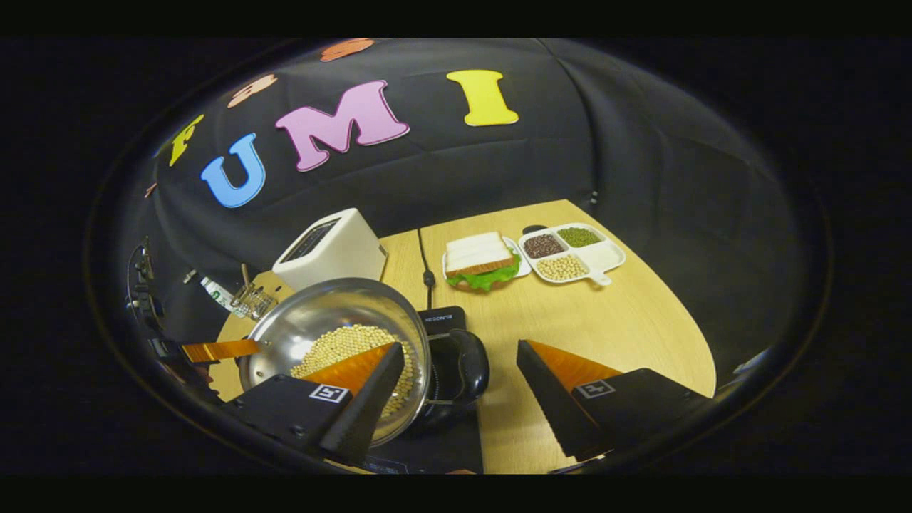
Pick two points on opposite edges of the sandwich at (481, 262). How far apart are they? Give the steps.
True size: about 10.6 cm
Edges: (445, 270), (518, 255)
Apparent size = sqrt((518 - 445)^2 + (270 - 255)^2) = 75 px
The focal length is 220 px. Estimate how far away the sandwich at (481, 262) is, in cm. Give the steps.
Depth = focal length * true size / apparent size = 220 * 10.6 / 75 = 31.1 cm
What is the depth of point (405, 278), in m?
0.381
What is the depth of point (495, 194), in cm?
65.4
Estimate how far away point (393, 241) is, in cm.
51.1
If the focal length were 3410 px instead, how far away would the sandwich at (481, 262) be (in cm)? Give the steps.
Depth = focal length * true size / apparent size = 3410 * 10.6 / 75 = 481.9 cm
